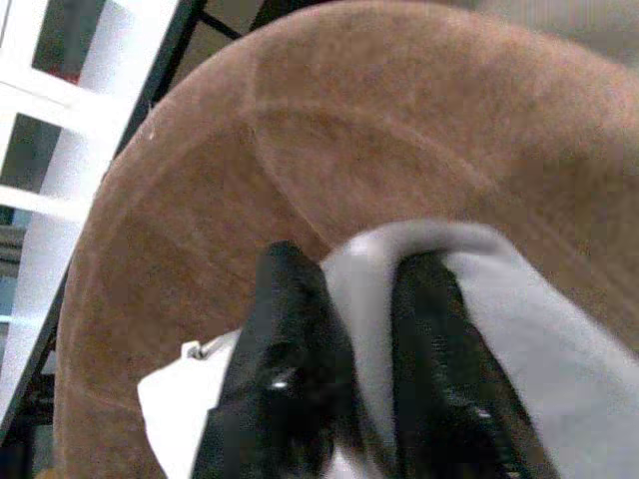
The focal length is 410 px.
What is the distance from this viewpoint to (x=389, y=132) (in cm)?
26.0

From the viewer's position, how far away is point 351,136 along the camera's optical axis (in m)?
0.279

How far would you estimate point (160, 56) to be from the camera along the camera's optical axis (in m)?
0.445

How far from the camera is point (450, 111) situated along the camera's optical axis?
9.14 inches

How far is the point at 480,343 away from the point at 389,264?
0.069 ft

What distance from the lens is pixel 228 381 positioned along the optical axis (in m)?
0.060

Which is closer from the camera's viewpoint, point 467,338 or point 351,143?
point 467,338

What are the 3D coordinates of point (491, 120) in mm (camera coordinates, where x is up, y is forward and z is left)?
(63, 220, -93)

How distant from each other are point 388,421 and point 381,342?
0.013 m

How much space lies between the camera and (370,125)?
26.7 centimetres

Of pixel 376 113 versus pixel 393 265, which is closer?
pixel 393 265

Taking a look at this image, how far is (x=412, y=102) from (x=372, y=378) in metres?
0.212

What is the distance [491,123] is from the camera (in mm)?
220

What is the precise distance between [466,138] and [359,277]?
18.3 cm

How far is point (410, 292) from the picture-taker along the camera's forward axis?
68 millimetres

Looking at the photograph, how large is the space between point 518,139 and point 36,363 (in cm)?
75.9

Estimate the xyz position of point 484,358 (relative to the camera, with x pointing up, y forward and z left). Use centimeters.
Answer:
(-1.8, 6.0, -2.4)

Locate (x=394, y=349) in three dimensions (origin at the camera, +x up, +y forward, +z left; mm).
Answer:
(-17, 62, -11)

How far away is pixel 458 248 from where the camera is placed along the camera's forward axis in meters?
0.093

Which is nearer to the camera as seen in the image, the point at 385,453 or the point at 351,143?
the point at 385,453

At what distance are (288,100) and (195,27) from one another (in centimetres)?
22.9
